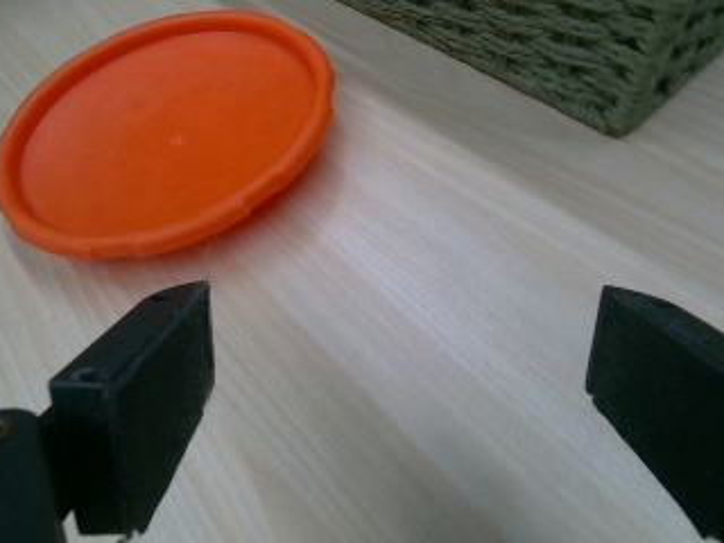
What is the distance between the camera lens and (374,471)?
0.143 metres

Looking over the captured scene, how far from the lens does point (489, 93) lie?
0.222 meters

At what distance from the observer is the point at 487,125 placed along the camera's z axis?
0.211 metres

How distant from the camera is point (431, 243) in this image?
7.19 inches

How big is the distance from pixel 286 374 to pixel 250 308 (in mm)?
30

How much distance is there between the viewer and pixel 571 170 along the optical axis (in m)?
0.193

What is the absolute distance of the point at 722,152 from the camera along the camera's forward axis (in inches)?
7.40

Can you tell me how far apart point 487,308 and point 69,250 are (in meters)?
0.149

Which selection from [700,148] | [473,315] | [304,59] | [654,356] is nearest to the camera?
[654,356]

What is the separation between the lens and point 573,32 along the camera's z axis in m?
0.184

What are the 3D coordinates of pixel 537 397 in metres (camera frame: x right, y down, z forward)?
(0.052, 0.038, 0.148)

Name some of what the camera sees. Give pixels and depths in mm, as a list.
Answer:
- plate [161, 130]: 227 mm

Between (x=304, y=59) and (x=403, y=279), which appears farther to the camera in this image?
(x=304, y=59)

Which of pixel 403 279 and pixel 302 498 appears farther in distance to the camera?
pixel 403 279

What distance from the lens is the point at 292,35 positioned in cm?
22.7

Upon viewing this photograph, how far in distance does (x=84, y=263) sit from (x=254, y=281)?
0.075 metres

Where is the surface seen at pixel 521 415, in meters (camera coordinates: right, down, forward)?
(0.047, 0.043, 0.146)

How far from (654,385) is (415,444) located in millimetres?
80
